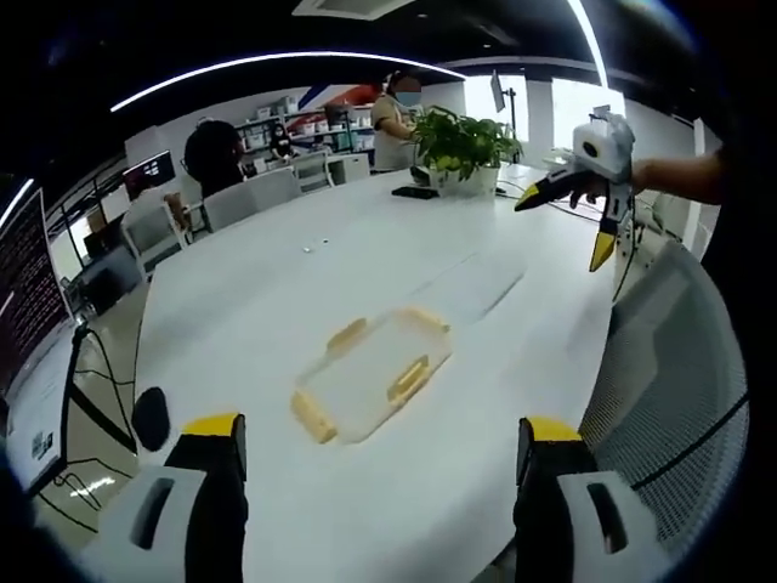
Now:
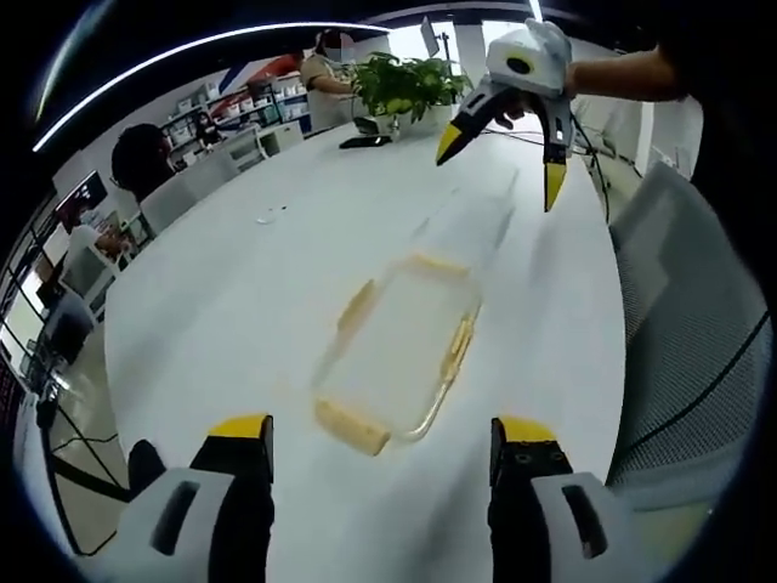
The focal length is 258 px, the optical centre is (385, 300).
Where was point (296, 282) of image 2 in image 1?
[314, 306]
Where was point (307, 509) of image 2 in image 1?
[258, 465]
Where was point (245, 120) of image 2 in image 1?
[319, 141]
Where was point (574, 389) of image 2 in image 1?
[504, 446]
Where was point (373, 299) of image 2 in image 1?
[365, 333]
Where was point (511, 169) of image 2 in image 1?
[535, 240]
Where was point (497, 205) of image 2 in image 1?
[505, 275]
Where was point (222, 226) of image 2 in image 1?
[272, 242]
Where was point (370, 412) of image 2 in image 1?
[329, 412]
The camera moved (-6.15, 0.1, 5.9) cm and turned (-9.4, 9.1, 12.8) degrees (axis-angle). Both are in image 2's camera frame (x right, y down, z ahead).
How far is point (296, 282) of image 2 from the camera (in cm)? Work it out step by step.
Same point in image 1: (314, 306)
Lens distortion: small
Without the rotation = (314, 306) rotated by (9.4, -9.1, -12.8) degrees = (266, 284)
Shift in x = 266 - 296 = -30 px
Pixels from centre = 266 - 385 = -119 px
Depth = (focal length * move right - pixels from centre * move ahead) / shift = (258 * (-6.15) - (-119) * 5.9) / (-30) = (-1586.7 - (-702.1)) / (-30) = -884.6 / (-30) = 29.5 cm
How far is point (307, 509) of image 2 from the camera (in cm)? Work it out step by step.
Same point in image 1: (258, 465)
Lens distortion: too large to triangulate
Depth: about 13.8 cm
